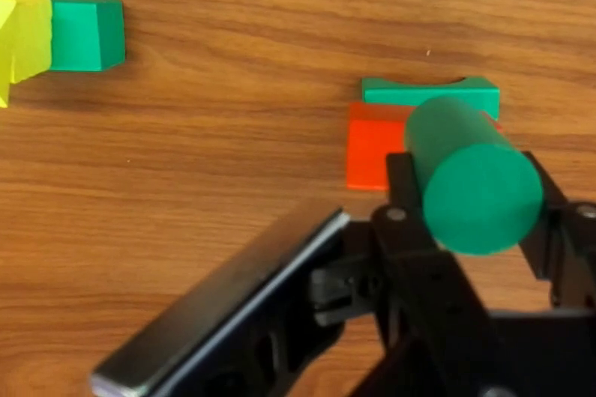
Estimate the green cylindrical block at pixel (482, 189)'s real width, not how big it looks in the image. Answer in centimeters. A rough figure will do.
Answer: I'd estimate 3 cm.
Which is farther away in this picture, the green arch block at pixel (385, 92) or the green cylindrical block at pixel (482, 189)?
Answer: My answer is the green arch block.
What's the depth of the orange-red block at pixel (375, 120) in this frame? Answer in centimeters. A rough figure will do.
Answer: About 21 cm.
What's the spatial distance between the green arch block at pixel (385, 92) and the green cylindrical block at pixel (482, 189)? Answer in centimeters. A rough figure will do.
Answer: Estimated: 11 cm.
